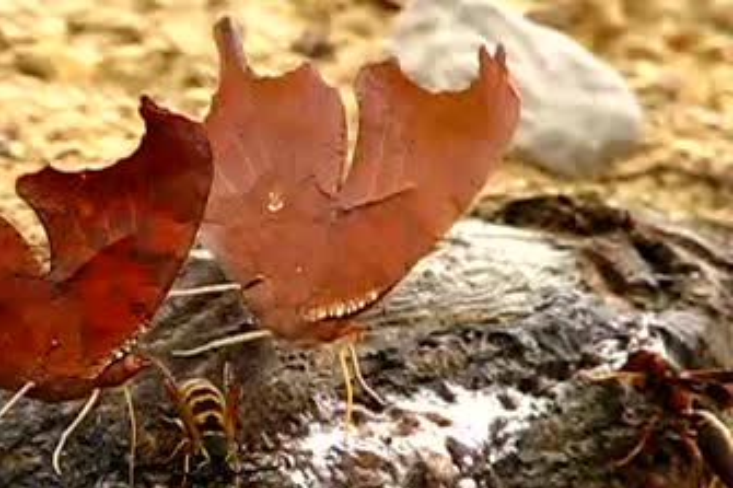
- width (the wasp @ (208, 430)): 0.5 cm
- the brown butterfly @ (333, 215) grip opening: 3.2 cm
